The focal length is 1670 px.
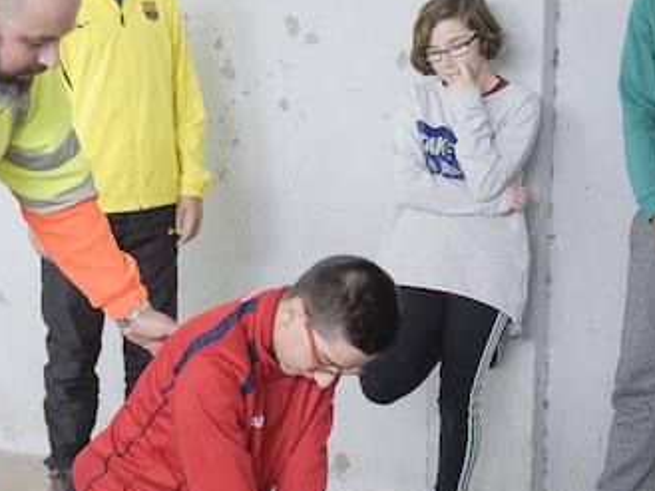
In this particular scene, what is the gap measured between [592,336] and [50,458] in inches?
55.2

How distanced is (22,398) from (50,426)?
82 centimetres

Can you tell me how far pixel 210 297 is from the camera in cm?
470

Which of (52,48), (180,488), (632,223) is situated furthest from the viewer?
(632,223)

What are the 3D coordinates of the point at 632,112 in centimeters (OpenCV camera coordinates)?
(69, -30, 389)

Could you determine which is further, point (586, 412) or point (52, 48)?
point (586, 412)

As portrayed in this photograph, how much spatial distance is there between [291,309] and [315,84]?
6.28 feet

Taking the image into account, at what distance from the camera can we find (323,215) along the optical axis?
4.50 meters

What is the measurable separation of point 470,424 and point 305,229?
76 centimetres

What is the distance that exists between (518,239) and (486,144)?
0.84 feet

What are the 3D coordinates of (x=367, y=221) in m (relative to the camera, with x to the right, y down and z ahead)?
(0.10, -0.06, 4.43)

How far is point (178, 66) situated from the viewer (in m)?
4.28

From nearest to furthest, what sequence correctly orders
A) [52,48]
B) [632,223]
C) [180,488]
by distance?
1. [52,48]
2. [180,488]
3. [632,223]

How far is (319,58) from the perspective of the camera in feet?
14.6

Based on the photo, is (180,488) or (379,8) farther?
(379,8)

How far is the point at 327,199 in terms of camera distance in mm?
4485

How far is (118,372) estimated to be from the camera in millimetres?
4818

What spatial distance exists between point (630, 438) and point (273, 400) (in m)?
1.45

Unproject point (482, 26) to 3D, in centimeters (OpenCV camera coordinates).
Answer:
(36, -52, 405)

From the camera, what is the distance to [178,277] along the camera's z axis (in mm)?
4618

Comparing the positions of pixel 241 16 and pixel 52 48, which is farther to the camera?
pixel 241 16

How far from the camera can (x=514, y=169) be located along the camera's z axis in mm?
4062

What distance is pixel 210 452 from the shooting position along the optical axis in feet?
8.67
